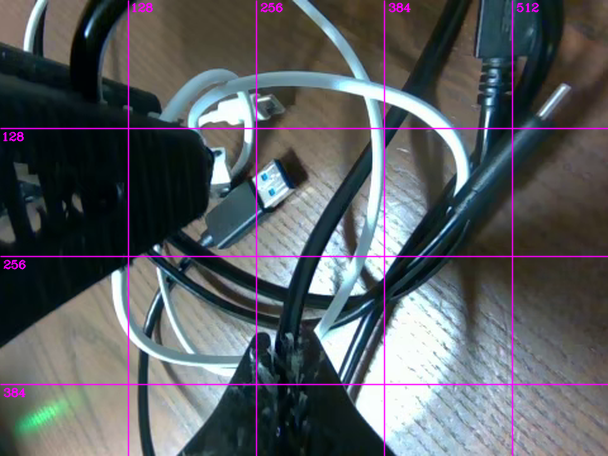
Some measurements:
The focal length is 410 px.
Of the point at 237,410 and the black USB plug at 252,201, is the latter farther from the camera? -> yes
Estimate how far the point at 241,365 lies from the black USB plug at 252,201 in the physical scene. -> ~0.070 m
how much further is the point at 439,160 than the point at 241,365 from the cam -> ~0.035 m
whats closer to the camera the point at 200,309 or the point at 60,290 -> the point at 60,290
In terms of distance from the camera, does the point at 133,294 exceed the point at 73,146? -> yes
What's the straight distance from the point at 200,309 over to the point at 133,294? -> ~0.045 m
